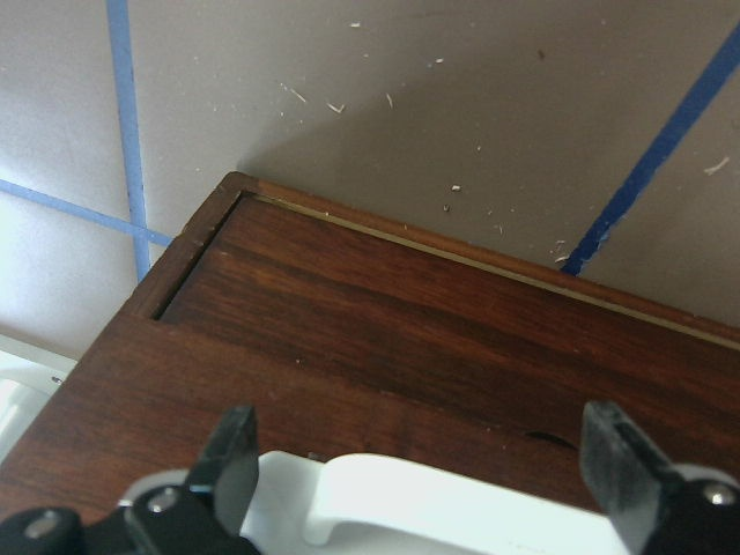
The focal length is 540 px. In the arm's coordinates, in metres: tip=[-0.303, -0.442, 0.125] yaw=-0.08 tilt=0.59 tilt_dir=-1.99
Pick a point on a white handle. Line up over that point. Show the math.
White handle: at (463, 504)
Spot straight below the gripper: (469, 169)
Gap right in the image ≈ 0.017 m
Gap up in the image ≈ -0.034 m
Image right, in the arm's axes = (cos(yaw), sin(yaw)) = (cos(-0.08), sin(-0.08)) = (0.997, -0.080)
Image up, in the arm's axes = (-sin(yaw), cos(yaw)) = (0.080, 0.997)
Move = gap right × image right + gap up × image up = 0.017 × (0.997, -0.080) + (-0.034) × (0.080, 0.997) = (0.014, -0.035) m
New position = tip + move = (-0.303, -0.442) + (0.014, -0.035) = (-0.289, -0.477) m
Length of the move = √(0.014² + (-0.035)²) = 0.038 m
Lined up before moving (within 0.02 m)? 0.038 ≥ 0.02, so no
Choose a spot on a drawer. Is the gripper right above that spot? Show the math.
Drawer: at (383, 334)
Spot straight below the gripper: (469, 169)
Gap right in the image ≈ -0.025 m
Gap up in the image ≈ -0.041 m
Image right, in the arm's axes = (cos(yaw), sin(yaw)) = (cos(-0.08), sin(-0.08)) = (0.997, -0.080)
Image up, in the arm's axes = (-sin(yaw), cos(yaw)) = (0.080, 0.997)
Move = gap right × image right + gap up × image up = -0.025 × (0.997, -0.080) + (-0.041) × (0.080, 0.997) = (-0.028, -0.039) m
New position = tip + move = (-0.303, -0.442) + (-0.028, -0.039) = (-0.331, -0.481) m
Length of the move = √((-0.028)² + (-0.039)²) = 0.048 m
Lined up (within 0.02 m)? 0.048 ≥ 0.02, so no
